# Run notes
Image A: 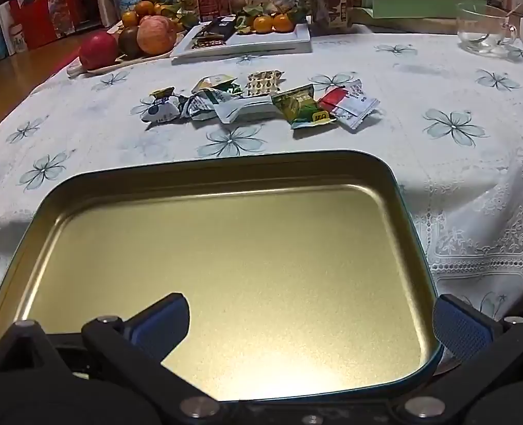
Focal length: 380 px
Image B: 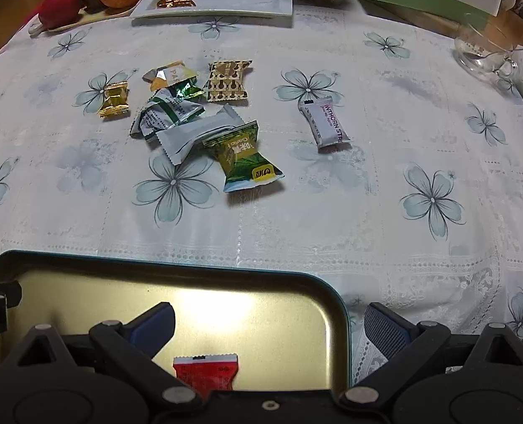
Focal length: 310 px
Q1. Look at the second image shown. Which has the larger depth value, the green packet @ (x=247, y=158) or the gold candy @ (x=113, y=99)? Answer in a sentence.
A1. I'd go with the gold candy.

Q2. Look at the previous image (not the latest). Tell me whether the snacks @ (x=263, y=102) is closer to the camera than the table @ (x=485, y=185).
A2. Nope.

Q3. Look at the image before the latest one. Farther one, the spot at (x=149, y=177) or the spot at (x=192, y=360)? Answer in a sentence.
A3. It's the spot at (x=149, y=177).

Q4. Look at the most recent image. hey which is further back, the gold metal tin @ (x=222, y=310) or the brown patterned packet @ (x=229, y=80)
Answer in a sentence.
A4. The brown patterned packet is the more distant one.

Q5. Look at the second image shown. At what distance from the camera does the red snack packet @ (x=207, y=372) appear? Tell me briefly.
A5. Estimated at 198 millimetres.

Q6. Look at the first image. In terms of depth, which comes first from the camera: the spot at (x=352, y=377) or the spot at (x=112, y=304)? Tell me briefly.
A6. The spot at (x=352, y=377), it seems.

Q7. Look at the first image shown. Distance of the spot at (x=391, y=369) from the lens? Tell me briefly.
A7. Maybe 199 millimetres.

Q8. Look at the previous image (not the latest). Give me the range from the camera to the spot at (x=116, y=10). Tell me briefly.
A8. Approximately 2374 millimetres.

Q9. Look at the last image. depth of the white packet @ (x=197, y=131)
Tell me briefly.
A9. About 274 millimetres.

